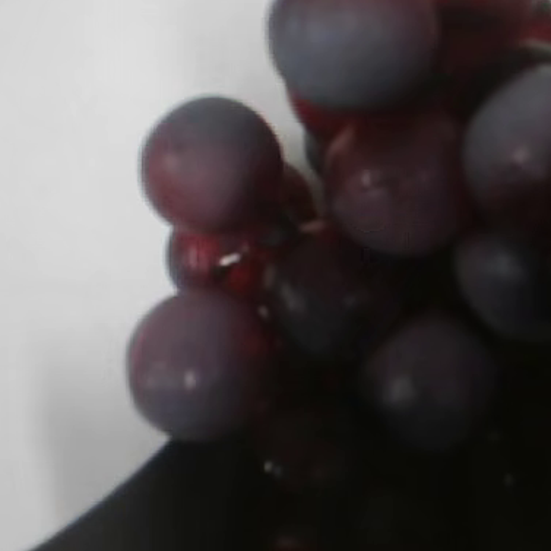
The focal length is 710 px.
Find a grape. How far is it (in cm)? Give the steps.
Pixel: (354, 19)
Edges: (269, 27), (437, 27)
Size in the image = 437 - 269 = 168 px
True size ≈ 1.8 cm
Distance = focal length * true size / size in the image = 710 * 1.8 / 168 = 7.6 cm
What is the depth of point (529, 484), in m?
0.080
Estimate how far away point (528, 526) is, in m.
0.072
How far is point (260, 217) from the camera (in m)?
0.089
